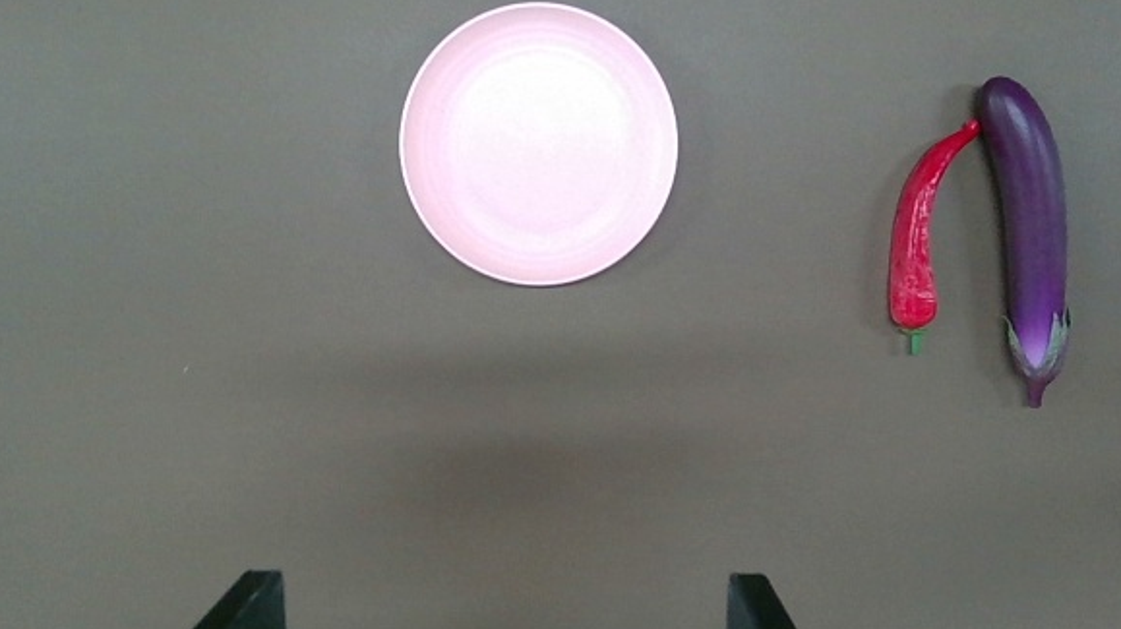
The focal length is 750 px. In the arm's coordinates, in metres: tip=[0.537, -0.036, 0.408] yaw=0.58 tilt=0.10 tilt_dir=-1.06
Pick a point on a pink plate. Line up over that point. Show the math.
Pink plate: at (539, 138)
Spot straight below the gripper: (545, 289)
Gap right in the picture ≈ -0.002 m
Gap up in the picture ≈ 0.112 m
Picture right, in the arm's axes = (cos(yaw), sin(yaw)) = (cos(0.58), sin(0.58)) = (0.836, 0.548)
Picture up, in the arm's axes = (-sin(yaw), cos(yaw)) = (-0.548, 0.836)
Move = gap right × picture right + gap up × picture up = -0.002 × (0.836, 0.548) + 0.112 × (-0.548, 0.836) = (-0.063, 0.093) m
Target = tip + move = (0.537, -0.036) + (-0.063, 0.093) = (0.474, 0.057) m
Length of the move = √((-0.063)² + 0.093²) = 0.112 m
Lined up to begin with (within 0.02 m)? 0.112 ≥ 0.02, so no
